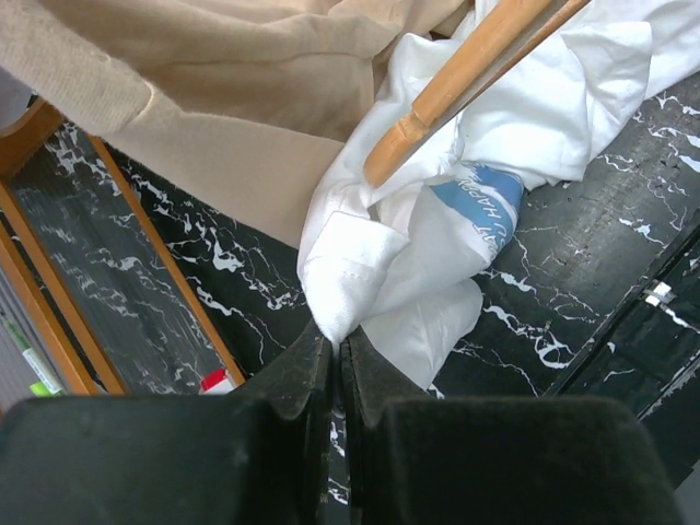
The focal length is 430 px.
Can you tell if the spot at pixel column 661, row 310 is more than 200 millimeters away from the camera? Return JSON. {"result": true}
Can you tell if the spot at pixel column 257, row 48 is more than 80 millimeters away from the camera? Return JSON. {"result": true}
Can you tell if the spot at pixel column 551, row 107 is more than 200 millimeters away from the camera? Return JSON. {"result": true}
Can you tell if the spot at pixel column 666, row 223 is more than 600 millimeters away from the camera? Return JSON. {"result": false}
